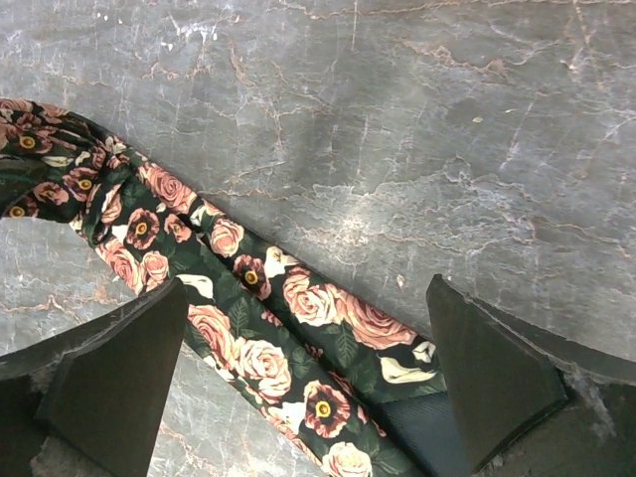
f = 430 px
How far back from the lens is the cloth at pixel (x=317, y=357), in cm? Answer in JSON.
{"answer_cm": 19.6}

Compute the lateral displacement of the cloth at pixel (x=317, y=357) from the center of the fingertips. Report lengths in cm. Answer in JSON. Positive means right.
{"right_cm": 0.5}

